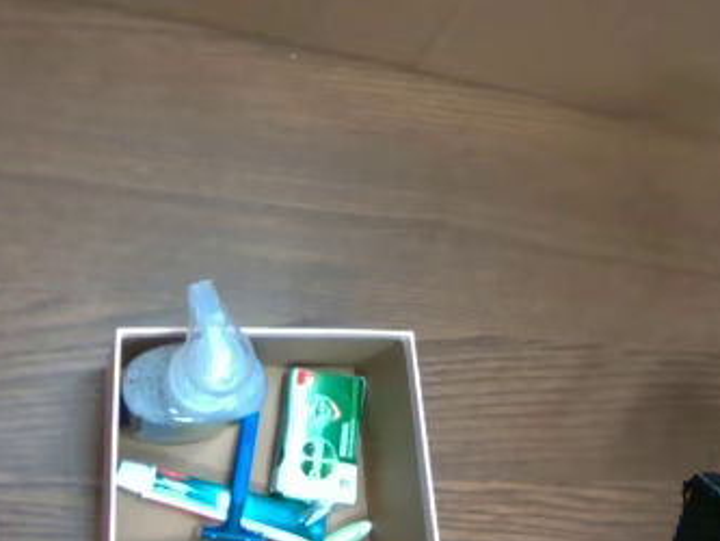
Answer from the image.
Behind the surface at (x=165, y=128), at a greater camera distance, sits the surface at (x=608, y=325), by 3.9 inches.
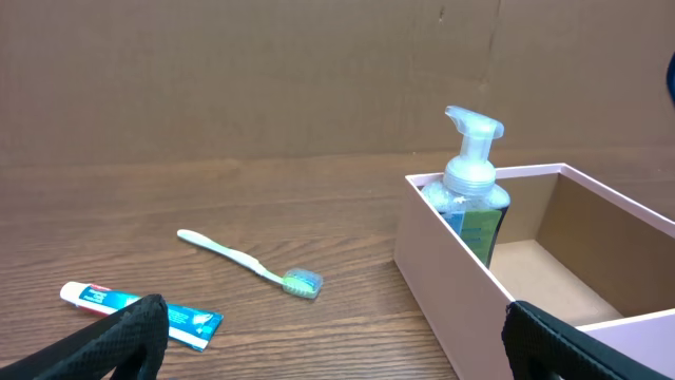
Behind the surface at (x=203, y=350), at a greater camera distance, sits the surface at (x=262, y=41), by 9.5 inches.
